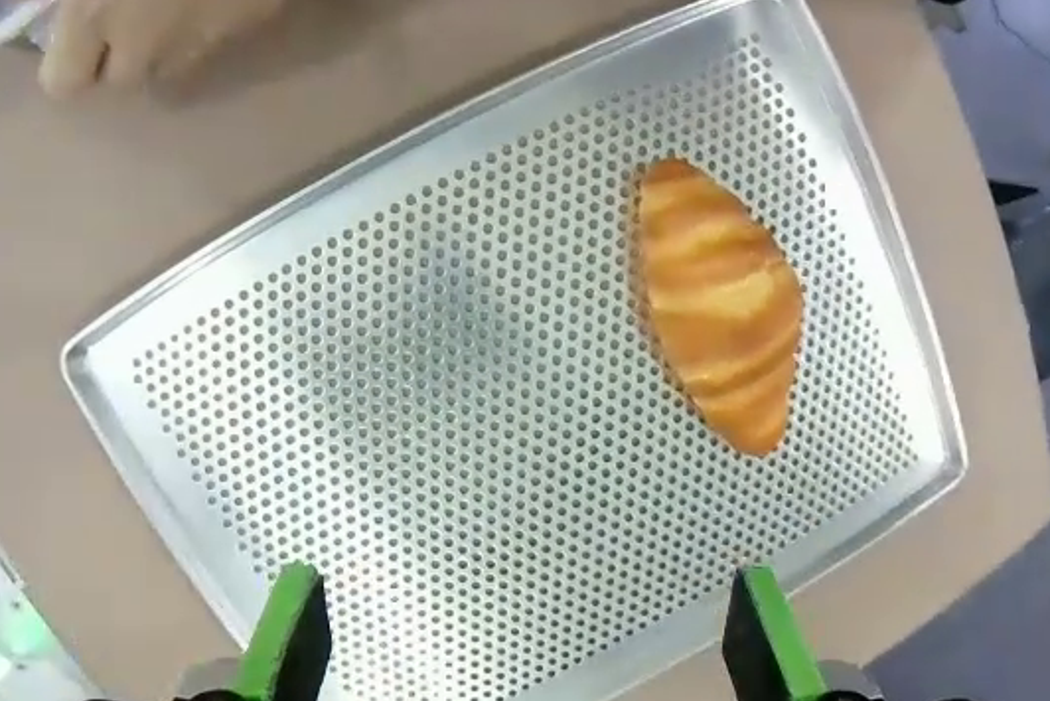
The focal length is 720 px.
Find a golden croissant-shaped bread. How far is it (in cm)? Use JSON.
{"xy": [719, 283], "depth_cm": 29.0}
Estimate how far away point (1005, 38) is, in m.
1.210
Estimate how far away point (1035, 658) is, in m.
1.587
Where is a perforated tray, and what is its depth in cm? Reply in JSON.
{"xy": [399, 386], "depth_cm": 32.8}
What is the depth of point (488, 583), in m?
0.355
